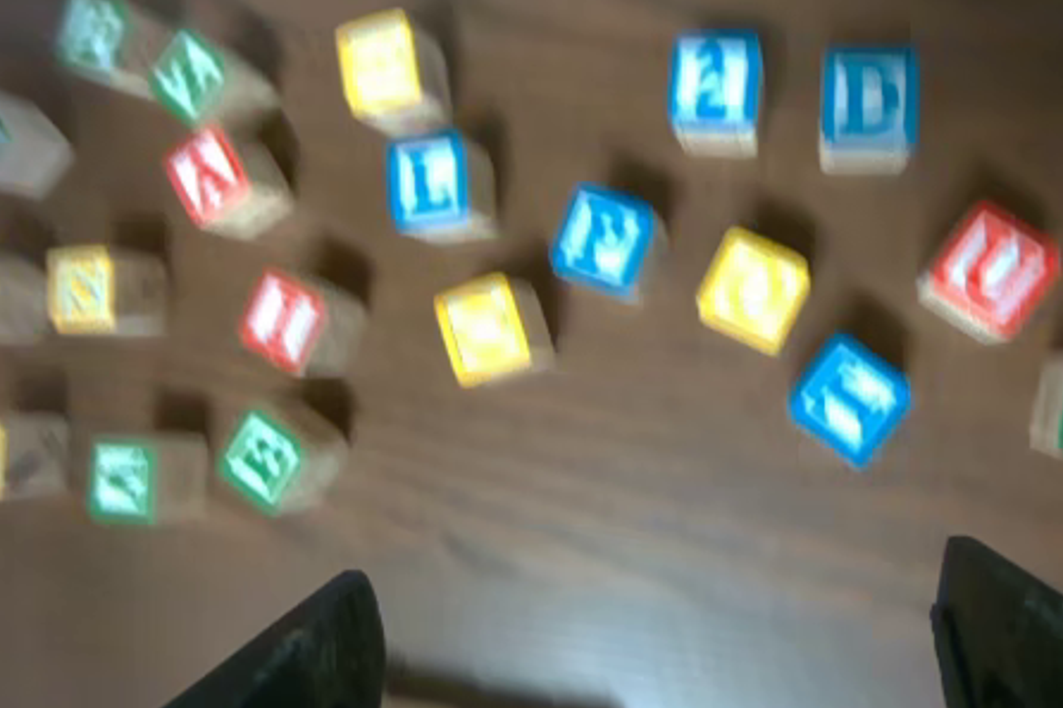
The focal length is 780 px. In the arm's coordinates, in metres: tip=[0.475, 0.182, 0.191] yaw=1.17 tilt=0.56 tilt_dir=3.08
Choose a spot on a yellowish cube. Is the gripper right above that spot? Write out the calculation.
Yellowish cube: at (492, 323)
Where the gripper would land: (747, 482)
Gap right in the picture ≈ -0.088 m
Gap up in the picture ≈ 0.057 m
Picture right, in the arm's axes = (cos(yaw), sin(yaw)) = (cos(1.17), sin(1.17)) = (0.390, 0.921)
Picture up, in the arm's axes = (-sin(yaw), cos(yaw)) = (-0.921, 0.390)
Move = gap right * picture right + gap up * picture up = -0.088 * (0.390, 0.921) + 0.057 * (-0.921, 0.390) = (-0.087, -0.059) m
Target = tip + move = (0.475, 0.182) + (-0.087, -0.059) = (0.388, 0.123) m
Distance to move = sqrt((-0.087)^2 + (-0.059)^2) = 0.105 m
Lined up (within 0.02 m)? 0.105 >= 0.02, so no
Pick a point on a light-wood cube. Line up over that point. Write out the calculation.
Light-wood cube: at (5, 141)
Where the gripper would land: (747, 482)
Gap right in the picture ≈ -0.312 m
Gap up in the picture ≈ 0.141 m
Picture right, in the arm's axes = (cos(yaw), sin(yaw)) = (cos(1.17), sin(1.17)) = (0.390, 0.921)
Picture up, in the arm's axes = (-sin(yaw), cos(yaw)) = (-0.921, 0.390)
Move = gap right * picture right + gap up * picture up = -0.312 * (0.390, 0.921) + 0.141 * (-0.921, 0.390) = (-0.252, -0.232) m
Target = tip + move = (0.475, 0.182) + (-0.252, -0.232) = (0.223, -0.050) m
Distance to move = sqrt((-0.252)^2 + (-0.232)^2) = 0.343 m
Lined up before moving (within 0.02 m)? 0.343 >= 0.02, so no
